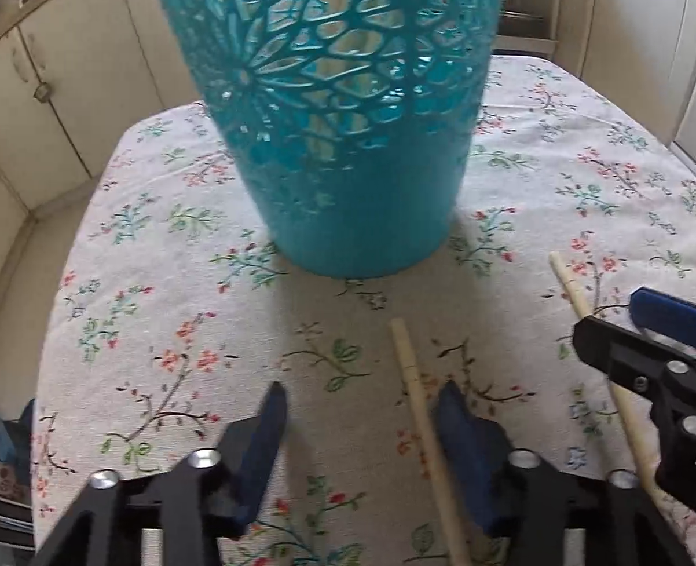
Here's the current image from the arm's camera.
Q1. What's nearer the camera in this picture, the spot at pixel [552, 170] or the spot at pixel [218, 156]?
A1. The spot at pixel [552, 170] is in front.

Q2. What's the depth of the spot at pixel [126, 176] in this frame?
A2. Around 23.5 cm.

Q3. How far into the scene is the spot at pixel [242, 221], counting from the camera?
A3. Somewhere near 19.0 cm.

Q4. Between the spot at pixel [145, 484] and the spot at pixel [244, 562], which is nearer the lens?
A4. Looks like the spot at pixel [145, 484].

